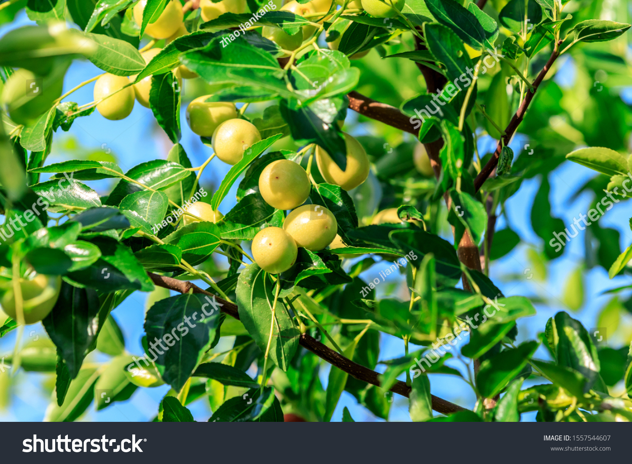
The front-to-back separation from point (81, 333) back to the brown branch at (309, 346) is 6.2 cm.
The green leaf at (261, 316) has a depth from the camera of 41.4 cm.
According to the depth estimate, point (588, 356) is 38.1 cm from the camera.
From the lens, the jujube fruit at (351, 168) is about 43.6 cm away.
